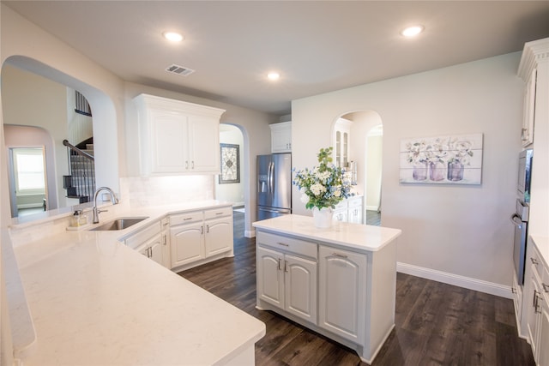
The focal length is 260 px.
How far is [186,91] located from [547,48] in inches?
154

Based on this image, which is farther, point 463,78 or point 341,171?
point 463,78

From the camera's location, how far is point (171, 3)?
186 cm

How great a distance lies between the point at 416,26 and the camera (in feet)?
7.18

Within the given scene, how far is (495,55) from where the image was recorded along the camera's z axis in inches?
108

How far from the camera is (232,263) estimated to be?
384 cm

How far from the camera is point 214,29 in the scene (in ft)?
7.27

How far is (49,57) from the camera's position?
2.23 m

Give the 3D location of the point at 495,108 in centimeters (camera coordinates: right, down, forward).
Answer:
(235, -79, 281)

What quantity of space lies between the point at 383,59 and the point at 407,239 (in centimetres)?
220

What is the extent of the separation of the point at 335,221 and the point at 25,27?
9.86 ft

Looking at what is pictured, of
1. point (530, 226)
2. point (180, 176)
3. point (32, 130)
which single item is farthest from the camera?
point (32, 130)

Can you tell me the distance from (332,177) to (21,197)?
395 inches

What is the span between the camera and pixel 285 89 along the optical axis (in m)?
3.89

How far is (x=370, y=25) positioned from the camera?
2.17 m

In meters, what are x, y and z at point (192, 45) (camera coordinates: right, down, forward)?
(-0.77, -1.30, 2.48)

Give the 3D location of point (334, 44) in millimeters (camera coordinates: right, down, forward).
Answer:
(570, -1310, 2490)

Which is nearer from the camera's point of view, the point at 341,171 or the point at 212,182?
the point at 341,171

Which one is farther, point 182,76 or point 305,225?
point 182,76

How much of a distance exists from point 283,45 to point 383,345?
2.74 meters

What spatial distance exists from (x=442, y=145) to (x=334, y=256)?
6.91ft

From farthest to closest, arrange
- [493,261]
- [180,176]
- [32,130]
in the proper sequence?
1. [32,130]
2. [180,176]
3. [493,261]

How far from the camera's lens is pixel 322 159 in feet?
7.48
